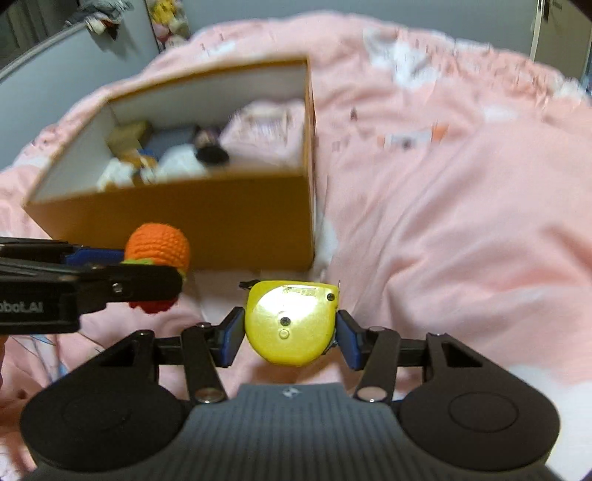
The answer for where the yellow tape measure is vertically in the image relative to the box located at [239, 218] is down.
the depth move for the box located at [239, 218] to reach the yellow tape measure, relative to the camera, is closer
